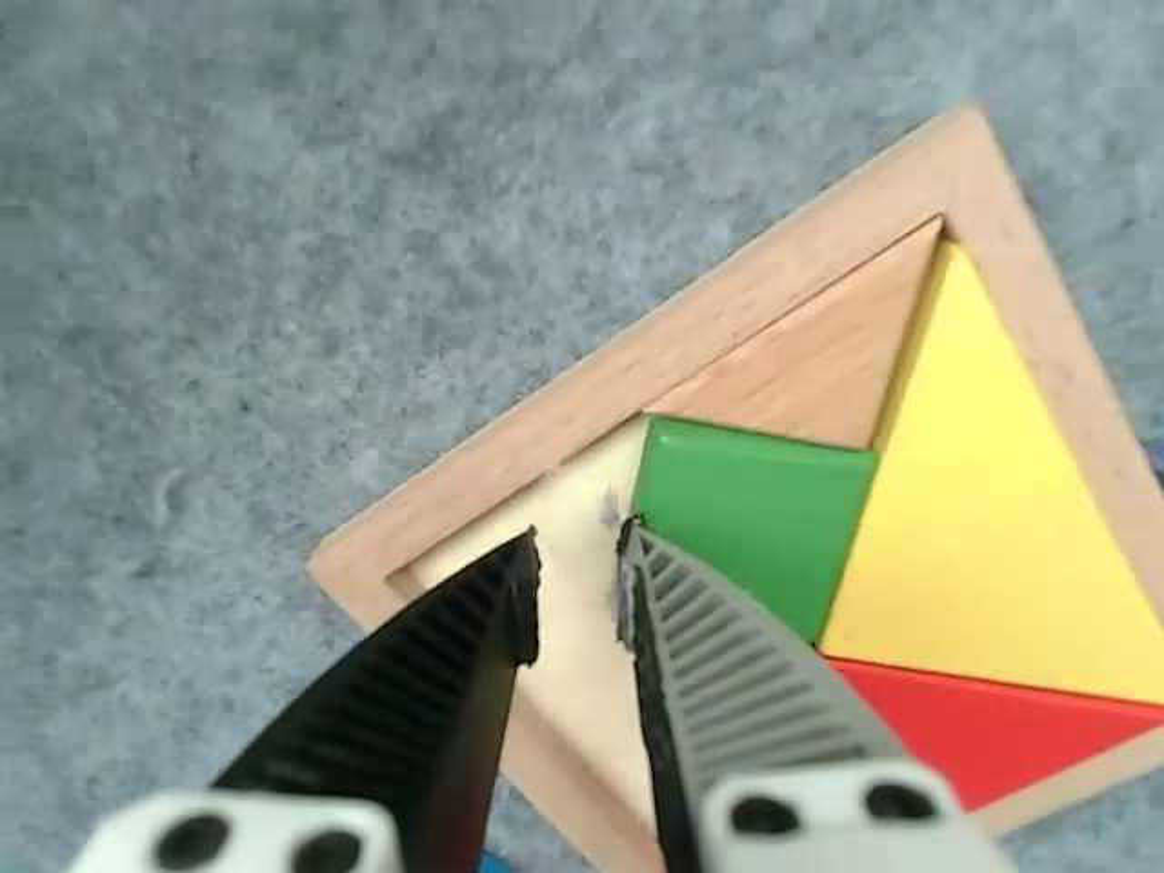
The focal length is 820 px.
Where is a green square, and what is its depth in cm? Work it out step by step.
Position in the image: (755, 528)
Opposite edges: (634, 500), (849, 548)
Size in the image = √((849 − 634)² + (548 − 500)²) = 220 px
Actual size ≈ 3.4 cm
Depth = focal length × actual size / size in the image = 820 × 3.4 / 220 = 12.7 cm
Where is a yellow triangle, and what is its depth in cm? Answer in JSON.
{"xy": [983, 511], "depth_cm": 12.7}
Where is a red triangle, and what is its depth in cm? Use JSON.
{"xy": [992, 730], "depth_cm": 14.1}
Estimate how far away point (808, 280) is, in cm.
11.5
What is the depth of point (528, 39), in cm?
11.1
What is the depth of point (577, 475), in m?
0.135
